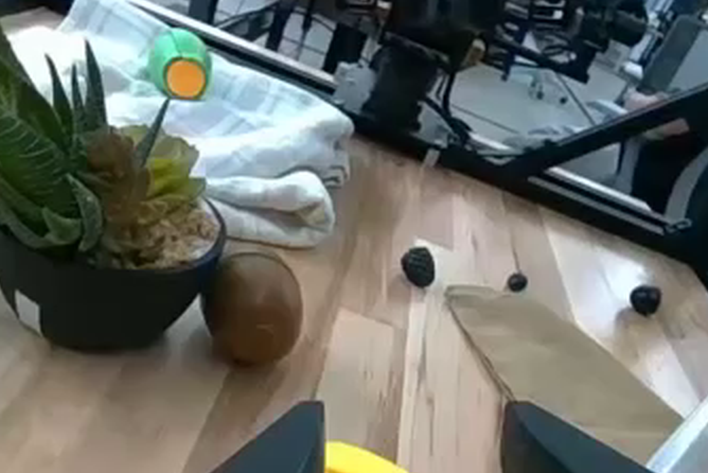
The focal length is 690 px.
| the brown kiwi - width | 1.8 inches |
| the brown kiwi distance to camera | 12.4 inches |
